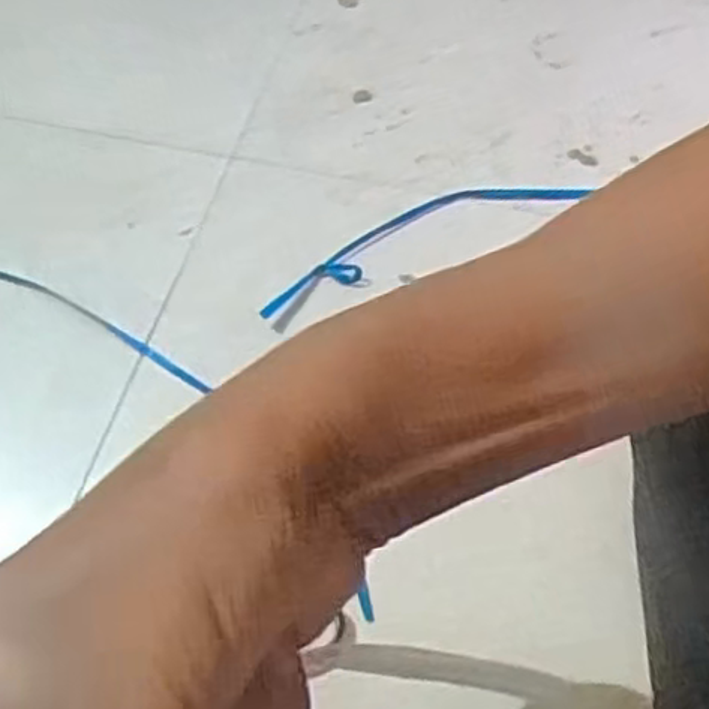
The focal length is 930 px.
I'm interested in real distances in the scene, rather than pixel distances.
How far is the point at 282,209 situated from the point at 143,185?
0.121 meters

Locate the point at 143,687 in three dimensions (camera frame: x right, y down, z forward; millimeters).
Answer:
(-36, 56, 177)

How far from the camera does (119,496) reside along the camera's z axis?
0.196 metres

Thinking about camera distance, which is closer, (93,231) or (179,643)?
(179,643)

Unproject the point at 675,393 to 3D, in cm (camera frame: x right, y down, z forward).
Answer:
(8.2, 1.0, 23.6)

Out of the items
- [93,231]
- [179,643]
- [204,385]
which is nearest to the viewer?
[179,643]

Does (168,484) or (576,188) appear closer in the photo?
(168,484)

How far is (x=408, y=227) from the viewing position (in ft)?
2.568

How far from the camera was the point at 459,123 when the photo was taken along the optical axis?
0.837m

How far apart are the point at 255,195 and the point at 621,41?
1.313ft

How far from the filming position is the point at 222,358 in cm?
73.6

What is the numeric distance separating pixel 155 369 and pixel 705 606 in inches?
16.94

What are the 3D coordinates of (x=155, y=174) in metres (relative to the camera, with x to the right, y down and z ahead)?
(-0.171, -0.157, 0.814)

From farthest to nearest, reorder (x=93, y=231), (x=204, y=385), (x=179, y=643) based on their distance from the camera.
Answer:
(x=93, y=231), (x=204, y=385), (x=179, y=643)

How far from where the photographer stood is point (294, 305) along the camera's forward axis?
0.750 meters

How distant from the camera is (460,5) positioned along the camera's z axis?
91.6 cm

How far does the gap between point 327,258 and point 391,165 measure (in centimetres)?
11.5

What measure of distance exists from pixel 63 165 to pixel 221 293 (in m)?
0.190

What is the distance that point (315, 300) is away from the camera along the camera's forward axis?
75.4 centimetres

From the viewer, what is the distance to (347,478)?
207 mm

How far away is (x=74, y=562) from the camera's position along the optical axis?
0.188 meters

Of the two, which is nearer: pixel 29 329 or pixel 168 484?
pixel 168 484

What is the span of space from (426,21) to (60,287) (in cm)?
43.6
